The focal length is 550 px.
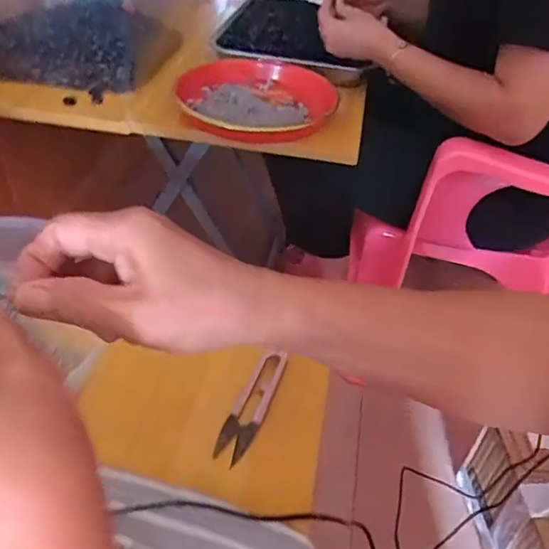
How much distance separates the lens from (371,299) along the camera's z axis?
28.9 centimetres

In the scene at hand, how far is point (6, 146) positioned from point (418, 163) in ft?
2.28

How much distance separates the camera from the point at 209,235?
3.527 ft

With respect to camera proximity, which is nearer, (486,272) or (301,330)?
(301,330)

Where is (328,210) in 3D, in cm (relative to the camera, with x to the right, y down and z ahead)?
(8.9, -10.6, 90.5)

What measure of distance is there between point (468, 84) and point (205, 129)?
333 mm

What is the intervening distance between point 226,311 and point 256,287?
0.061 ft

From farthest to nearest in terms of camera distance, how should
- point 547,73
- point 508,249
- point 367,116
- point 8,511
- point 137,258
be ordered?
point 508,249
point 367,116
point 547,73
point 137,258
point 8,511

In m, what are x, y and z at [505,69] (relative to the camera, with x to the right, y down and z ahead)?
(0.268, -0.238, 0.632)

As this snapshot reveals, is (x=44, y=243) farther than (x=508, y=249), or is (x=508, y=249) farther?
(x=508, y=249)

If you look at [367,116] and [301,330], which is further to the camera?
[367,116]

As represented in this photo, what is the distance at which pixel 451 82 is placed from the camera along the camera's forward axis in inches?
26.87

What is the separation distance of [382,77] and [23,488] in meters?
0.72

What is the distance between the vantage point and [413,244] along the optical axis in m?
0.87

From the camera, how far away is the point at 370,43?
0.74m

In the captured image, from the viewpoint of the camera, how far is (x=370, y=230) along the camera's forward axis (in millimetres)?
906

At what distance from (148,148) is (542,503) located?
2.632 feet

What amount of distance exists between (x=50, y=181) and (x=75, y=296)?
85.4 cm

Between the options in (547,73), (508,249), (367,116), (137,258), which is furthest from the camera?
(508,249)

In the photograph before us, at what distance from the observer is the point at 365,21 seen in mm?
723

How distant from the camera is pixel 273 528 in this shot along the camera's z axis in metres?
0.33

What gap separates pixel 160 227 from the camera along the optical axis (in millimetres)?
262

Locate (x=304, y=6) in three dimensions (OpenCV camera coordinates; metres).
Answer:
(0.058, -0.513, 1.042)
